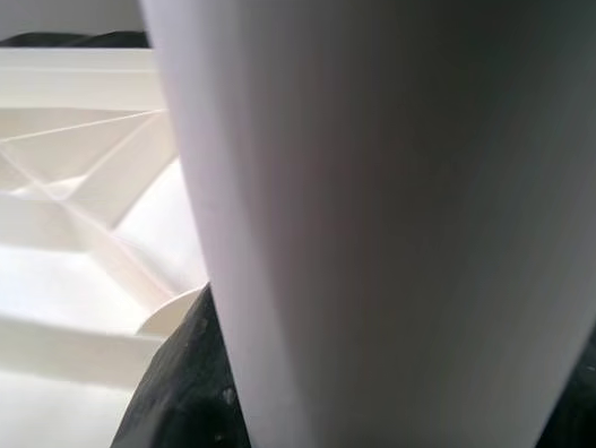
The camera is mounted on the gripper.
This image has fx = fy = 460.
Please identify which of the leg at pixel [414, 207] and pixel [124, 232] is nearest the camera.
The closer one is the leg at pixel [414, 207].
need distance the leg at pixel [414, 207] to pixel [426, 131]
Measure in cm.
Approximately 0.8 cm.
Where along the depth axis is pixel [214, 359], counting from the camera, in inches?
Its depth is about 2.5 in.
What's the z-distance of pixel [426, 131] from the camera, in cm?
Pixel [426, 131] sits about 4.3 cm away.
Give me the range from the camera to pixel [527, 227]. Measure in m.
0.049 m from the camera.
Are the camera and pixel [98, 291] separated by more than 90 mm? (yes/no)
yes
